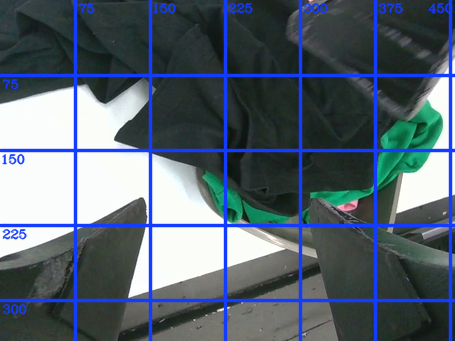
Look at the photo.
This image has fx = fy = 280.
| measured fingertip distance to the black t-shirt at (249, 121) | 118 mm. |
